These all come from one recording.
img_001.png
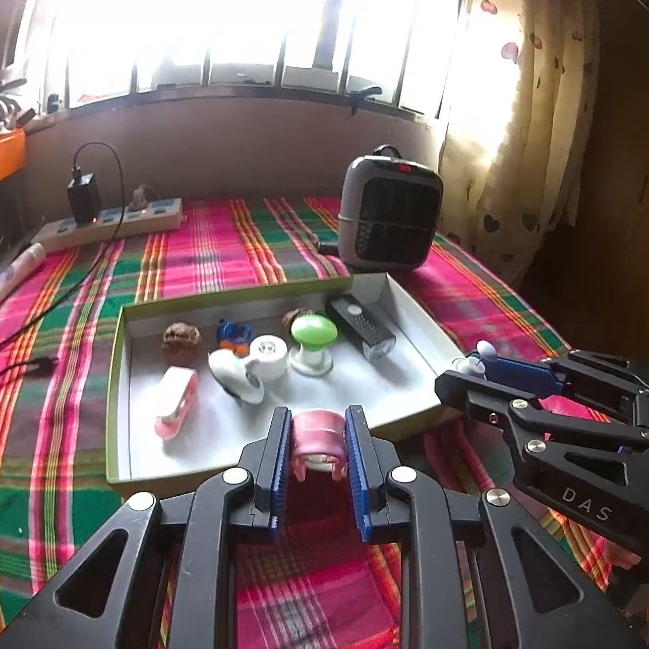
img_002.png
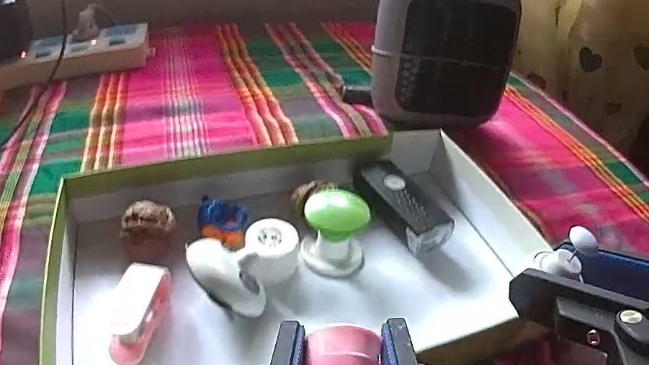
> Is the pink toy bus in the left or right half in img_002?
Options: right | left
left
